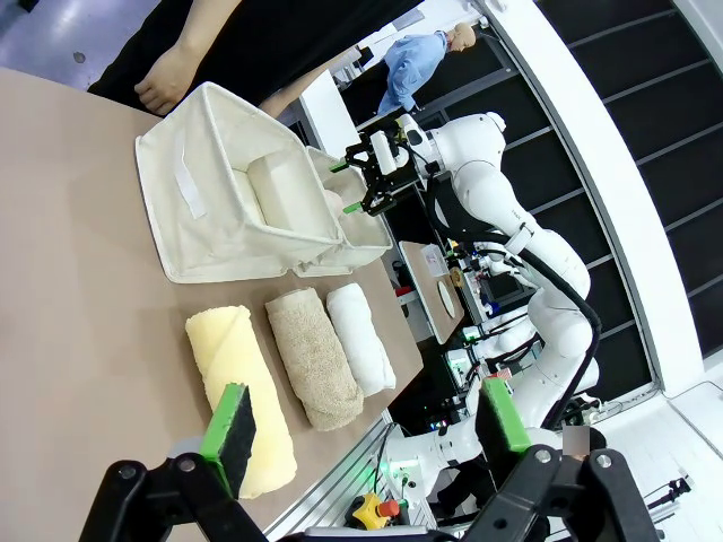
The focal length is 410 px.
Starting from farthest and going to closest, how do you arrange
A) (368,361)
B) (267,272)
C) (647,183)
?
(647,183), (368,361), (267,272)

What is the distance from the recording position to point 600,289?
375.1cm

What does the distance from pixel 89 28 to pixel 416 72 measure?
1798 mm

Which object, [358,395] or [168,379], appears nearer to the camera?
[168,379]

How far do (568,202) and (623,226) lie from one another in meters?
0.637

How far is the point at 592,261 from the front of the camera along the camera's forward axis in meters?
3.757

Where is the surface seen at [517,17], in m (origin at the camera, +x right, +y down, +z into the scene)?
(1.676, -2.766, 3.522)

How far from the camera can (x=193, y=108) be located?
1.469ft

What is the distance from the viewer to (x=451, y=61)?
4.016 meters

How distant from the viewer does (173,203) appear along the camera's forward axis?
0.452 meters

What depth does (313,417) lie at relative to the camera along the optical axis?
22.55 inches

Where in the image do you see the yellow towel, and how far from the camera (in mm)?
(267, 434), 402 mm

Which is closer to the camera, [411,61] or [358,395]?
[358,395]

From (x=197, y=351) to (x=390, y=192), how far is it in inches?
19.23

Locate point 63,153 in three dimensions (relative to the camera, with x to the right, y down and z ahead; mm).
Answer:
(-333, -140, 360)

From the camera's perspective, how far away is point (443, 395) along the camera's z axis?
2.099 meters

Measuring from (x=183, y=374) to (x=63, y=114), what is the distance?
1.129 feet

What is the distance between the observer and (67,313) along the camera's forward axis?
312 millimetres
